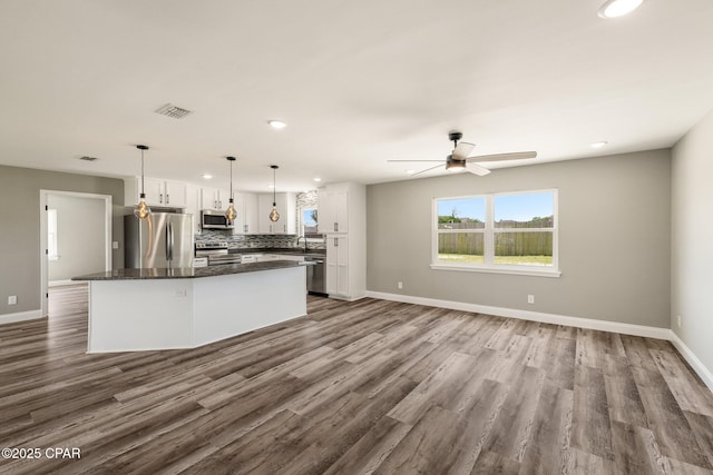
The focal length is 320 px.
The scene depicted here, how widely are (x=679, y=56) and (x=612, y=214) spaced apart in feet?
9.74

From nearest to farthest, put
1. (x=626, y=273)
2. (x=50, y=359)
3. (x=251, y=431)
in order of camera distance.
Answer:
1. (x=251, y=431)
2. (x=50, y=359)
3. (x=626, y=273)

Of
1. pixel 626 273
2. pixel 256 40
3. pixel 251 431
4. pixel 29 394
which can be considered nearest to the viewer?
pixel 256 40

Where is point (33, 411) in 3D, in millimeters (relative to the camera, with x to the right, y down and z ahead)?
(-2447, 1318, 2439)

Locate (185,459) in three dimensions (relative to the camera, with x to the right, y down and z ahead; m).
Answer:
(-1.02, 1.33, 1.92)

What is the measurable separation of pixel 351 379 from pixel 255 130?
2663mm

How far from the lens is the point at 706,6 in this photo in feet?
5.03

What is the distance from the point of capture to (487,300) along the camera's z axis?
5.41 meters

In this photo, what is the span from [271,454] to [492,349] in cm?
277

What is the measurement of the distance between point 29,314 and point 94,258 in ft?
14.0

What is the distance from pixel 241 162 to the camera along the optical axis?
4.80 m

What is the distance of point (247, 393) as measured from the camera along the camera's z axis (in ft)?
9.01

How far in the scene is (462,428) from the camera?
7.38 feet

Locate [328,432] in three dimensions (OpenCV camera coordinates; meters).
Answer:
(-0.19, 1.34, 2.21)

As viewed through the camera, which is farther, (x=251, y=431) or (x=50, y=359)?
(x=50, y=359)

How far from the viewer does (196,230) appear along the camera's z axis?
693 cm

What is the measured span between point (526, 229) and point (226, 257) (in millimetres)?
5975

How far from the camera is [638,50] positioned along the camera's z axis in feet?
6.24

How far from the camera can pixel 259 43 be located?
1847 millimetres

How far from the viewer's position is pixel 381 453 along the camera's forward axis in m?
2.00

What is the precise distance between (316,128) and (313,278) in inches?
173

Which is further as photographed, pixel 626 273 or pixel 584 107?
pixel 626 273
